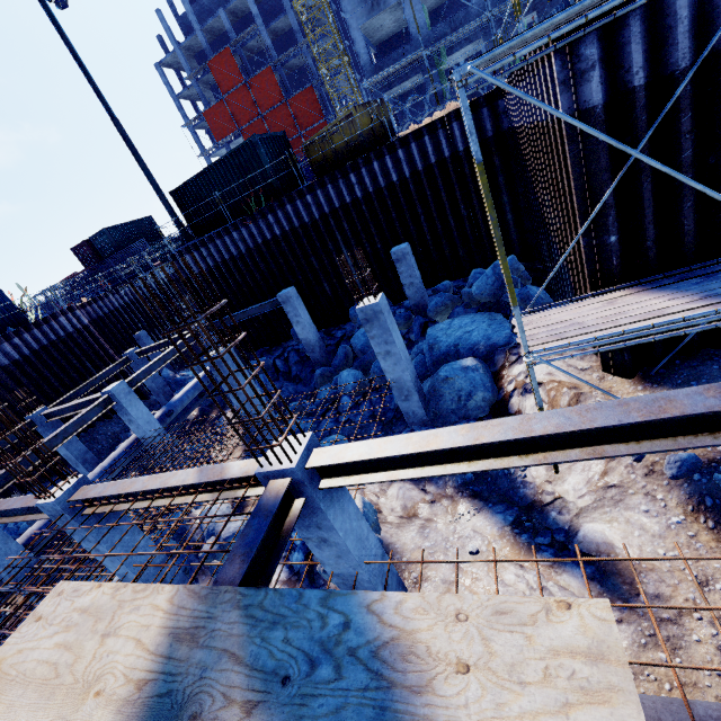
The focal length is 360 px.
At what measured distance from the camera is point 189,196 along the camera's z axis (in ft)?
57.9

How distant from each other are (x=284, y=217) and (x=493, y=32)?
18131 mm

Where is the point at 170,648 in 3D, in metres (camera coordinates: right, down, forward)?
(-1.53, 2.32, 2.91)

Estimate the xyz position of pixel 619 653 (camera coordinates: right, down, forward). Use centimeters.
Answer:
(131, 149, 183)

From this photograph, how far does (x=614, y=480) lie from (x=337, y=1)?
65.4 m

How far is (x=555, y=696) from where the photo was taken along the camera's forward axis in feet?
5.88

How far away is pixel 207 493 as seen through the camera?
5320mm

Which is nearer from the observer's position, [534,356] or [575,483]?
[534,356]

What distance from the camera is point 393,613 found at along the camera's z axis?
2.44 metres

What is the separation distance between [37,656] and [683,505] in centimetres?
803

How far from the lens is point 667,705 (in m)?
3.43

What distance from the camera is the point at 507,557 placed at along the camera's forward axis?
6125 millimetres

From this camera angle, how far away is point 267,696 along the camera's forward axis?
2.32 metres

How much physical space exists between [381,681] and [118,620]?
2.76 meters

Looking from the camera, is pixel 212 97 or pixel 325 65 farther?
pixel 212 97

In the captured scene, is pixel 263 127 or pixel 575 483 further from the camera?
pixel 263 127

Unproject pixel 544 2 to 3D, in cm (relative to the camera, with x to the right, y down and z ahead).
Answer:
(1085, -2107, 2123)

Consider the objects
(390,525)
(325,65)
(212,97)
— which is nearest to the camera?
(390,525)

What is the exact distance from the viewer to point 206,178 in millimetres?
16766

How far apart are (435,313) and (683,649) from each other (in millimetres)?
9556

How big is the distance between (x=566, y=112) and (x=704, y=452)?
561 cm

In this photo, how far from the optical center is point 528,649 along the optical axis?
78.3 inches

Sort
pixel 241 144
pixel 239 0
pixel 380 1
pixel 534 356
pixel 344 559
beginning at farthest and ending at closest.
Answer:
pixel 239 0, pixel 380 1, pixel 241 144, pixel 534 356, pixel 344 559
